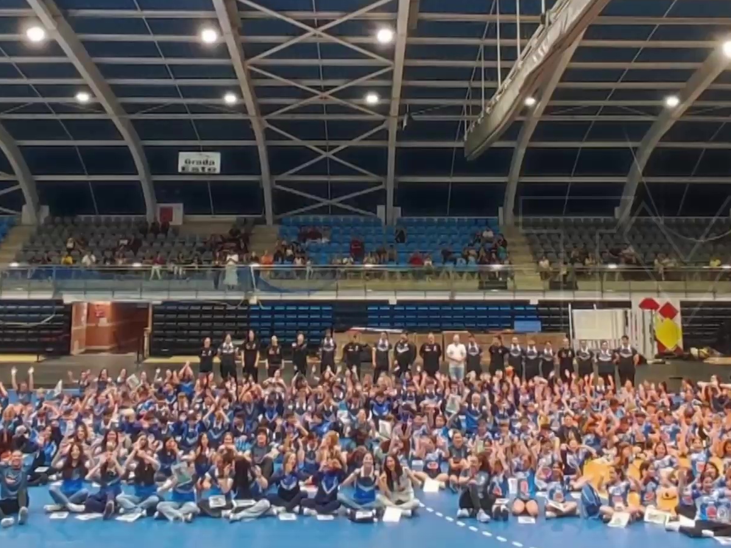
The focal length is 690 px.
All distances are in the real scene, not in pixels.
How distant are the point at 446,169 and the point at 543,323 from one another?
8.73 meters

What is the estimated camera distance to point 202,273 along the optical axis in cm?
2582

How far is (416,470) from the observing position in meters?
13.9

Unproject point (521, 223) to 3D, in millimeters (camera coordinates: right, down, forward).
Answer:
(7788, -2540, 34159)

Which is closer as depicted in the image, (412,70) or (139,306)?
(412,70)

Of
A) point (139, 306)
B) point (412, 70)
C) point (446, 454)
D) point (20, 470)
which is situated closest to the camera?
point (20, 470)

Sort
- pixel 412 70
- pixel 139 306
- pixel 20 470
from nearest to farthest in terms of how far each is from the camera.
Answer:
pixel 20 470, pixel 412 70, pixel 139 306

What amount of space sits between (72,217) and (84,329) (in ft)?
20.8

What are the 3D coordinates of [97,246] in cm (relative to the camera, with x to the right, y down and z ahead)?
(-1234, -128, 3165)

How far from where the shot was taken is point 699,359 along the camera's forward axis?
2718 cm

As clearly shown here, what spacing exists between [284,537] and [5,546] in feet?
13.2

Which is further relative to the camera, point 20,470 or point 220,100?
point 220,100

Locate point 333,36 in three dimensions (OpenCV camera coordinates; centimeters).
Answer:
(-105, -777, 2236)

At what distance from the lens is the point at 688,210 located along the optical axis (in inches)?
1351

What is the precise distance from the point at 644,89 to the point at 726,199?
1084 centimetres

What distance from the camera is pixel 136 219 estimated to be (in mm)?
34942

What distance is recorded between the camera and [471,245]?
104ft

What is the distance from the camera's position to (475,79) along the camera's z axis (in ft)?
82.6

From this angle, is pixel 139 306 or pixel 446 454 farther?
pixel 139 306

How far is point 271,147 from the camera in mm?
31186

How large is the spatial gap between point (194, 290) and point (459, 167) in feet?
45.4

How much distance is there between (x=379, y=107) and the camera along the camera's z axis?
91.2 feet

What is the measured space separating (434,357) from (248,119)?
44.8 feet
